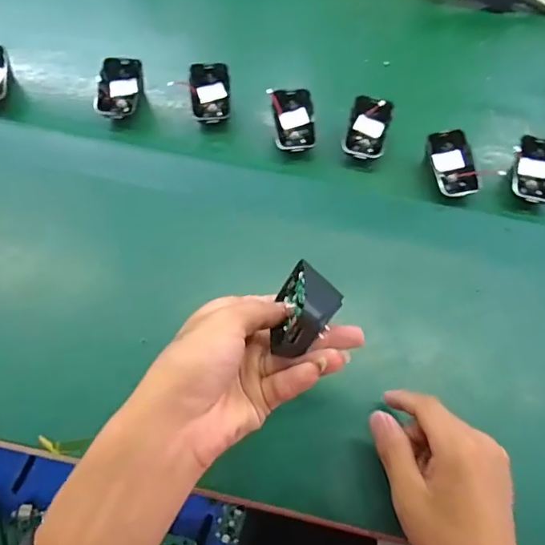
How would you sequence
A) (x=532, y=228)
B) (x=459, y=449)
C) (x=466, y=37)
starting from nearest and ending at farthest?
(x=459, y=449), (x=532, y=228), (x=466, y=37)

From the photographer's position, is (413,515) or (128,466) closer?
(128,466)

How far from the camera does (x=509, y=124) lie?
557mm

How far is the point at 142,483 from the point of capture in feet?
0.857

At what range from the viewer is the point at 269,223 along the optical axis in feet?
1.824

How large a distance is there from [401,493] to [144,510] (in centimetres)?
16.3

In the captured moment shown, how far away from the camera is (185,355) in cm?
26.6

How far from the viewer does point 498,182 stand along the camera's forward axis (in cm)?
48.5

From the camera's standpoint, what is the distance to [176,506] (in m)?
0.276

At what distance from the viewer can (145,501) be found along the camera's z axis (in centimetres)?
26.4

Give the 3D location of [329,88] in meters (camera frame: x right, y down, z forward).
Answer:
(0.089, -0.285, 0.753)

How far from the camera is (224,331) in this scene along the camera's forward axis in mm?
281

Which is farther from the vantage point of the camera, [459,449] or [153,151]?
[153,151]

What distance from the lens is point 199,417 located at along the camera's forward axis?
0.270 meters

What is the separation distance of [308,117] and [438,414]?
0.333m

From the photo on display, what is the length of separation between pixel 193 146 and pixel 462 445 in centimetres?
40.7

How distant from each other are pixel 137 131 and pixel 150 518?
16.85 inches

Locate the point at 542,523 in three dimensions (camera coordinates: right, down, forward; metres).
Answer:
(0.280, 0.260, 0.511)

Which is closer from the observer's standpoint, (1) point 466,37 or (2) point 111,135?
(2) point 111,135

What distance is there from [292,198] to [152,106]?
0.658 ft

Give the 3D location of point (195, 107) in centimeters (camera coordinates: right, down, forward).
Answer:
(-8.2, -17.9, 53.8)

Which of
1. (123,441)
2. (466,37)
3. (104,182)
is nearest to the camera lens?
(123,441)

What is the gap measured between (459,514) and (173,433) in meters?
0.181
